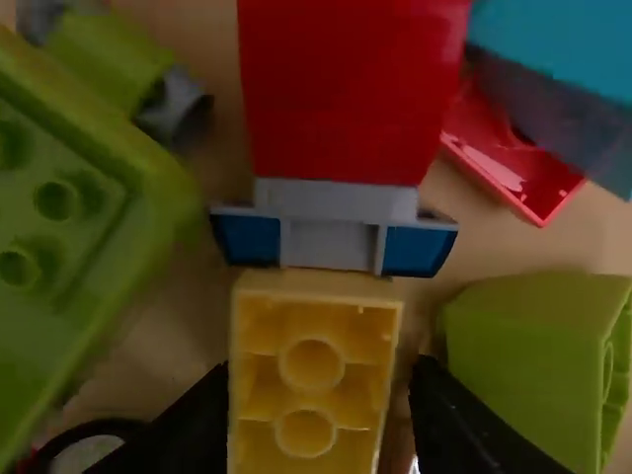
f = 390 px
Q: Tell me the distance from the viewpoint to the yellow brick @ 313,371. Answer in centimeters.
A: 7.7cm
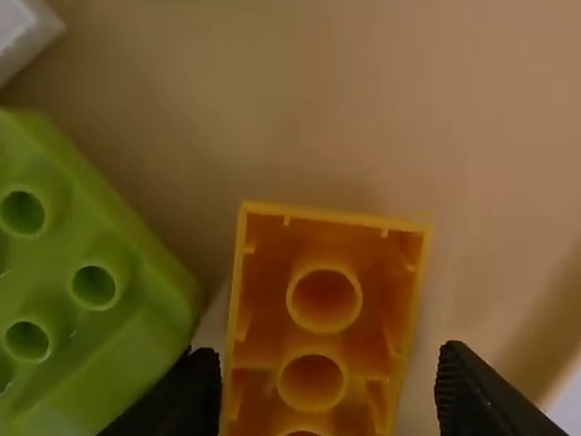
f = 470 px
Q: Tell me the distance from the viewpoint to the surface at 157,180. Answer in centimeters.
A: 10.1cm
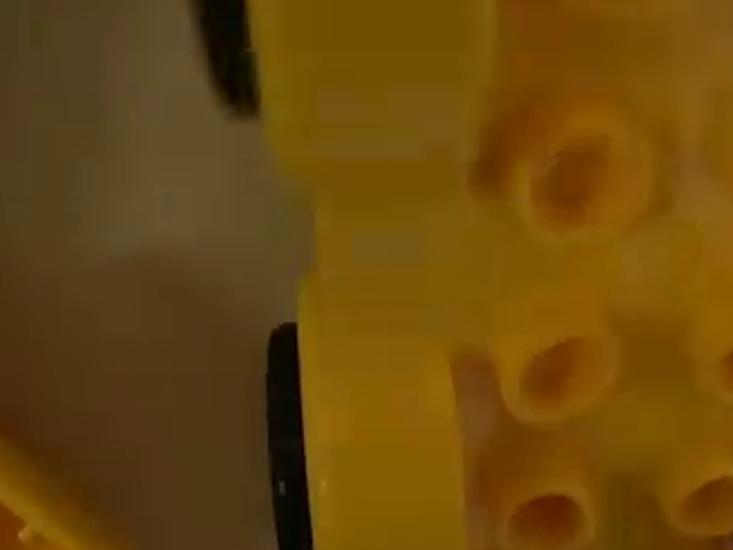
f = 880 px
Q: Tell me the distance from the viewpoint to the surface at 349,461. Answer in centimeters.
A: 6.2cm
